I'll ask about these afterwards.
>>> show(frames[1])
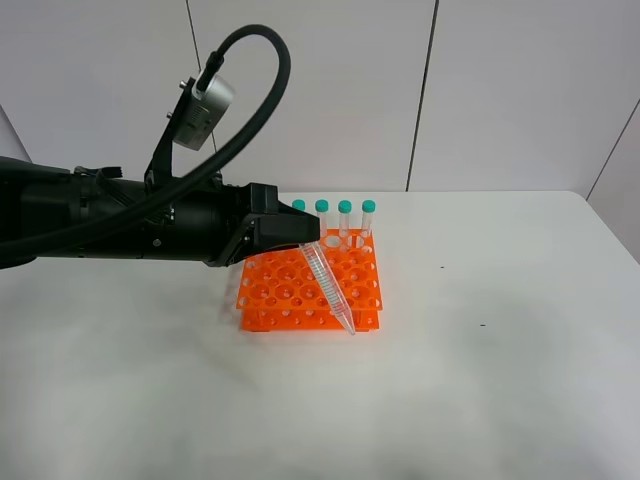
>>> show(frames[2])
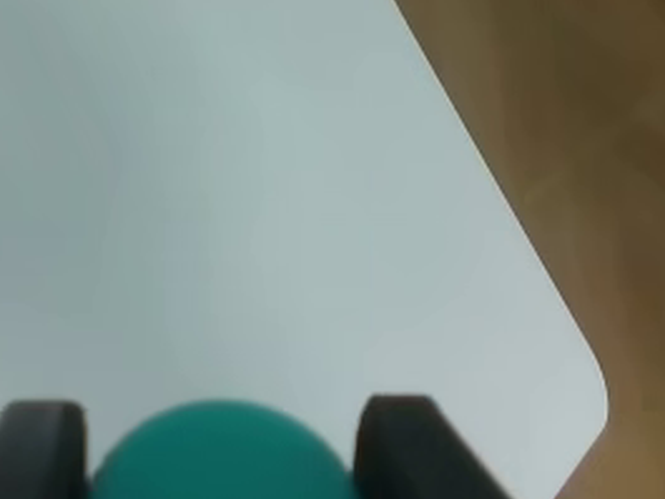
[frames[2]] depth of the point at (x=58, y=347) Its depth is about 18.6in.
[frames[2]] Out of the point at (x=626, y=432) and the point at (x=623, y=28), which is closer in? Pretty sure it's the point at (x=626, y=432).
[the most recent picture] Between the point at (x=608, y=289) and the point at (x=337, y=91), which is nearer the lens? The point at (x=337, y=91) is nearer the lens.
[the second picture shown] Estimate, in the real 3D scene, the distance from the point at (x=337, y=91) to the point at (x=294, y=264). Around 4.0in.
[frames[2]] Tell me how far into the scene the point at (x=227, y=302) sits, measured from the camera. That's 21.3in.
